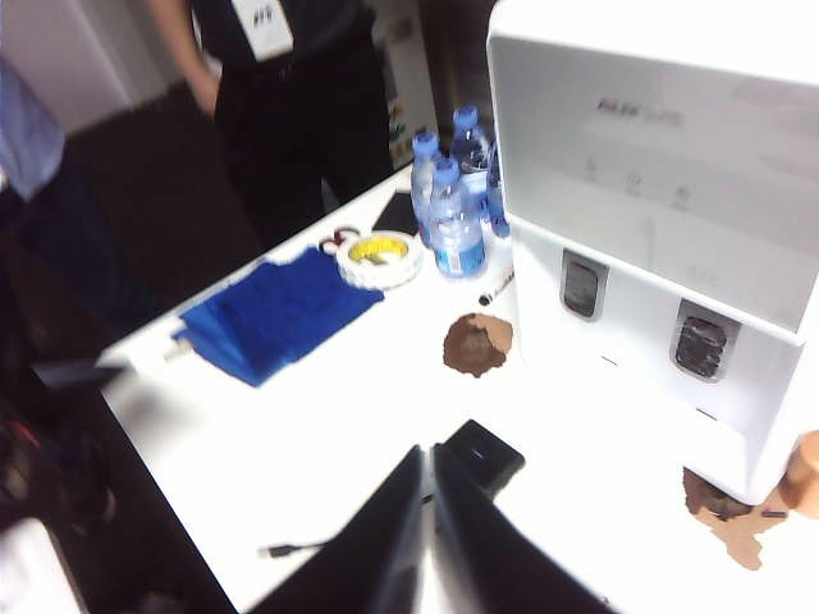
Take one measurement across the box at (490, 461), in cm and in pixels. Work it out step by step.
Physical size ≈ 6.7 cm
Opposite edges: (459, 430), (509, 480)
Size in pixels = √((509 - 459)² + (480 - 430)²) = 71 px
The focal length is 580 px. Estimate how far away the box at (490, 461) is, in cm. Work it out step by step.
Distance = focal length · physical size / size in pixels = 580 · 6.7 / 71 = 54.7 cm
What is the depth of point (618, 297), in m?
0.495
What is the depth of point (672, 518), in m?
0.493
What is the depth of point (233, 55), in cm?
105.6
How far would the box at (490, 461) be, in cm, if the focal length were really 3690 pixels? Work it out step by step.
Distance = focal length · physical size / size in pixels = 3690 · 6.7 / 71 = 348.2 cm
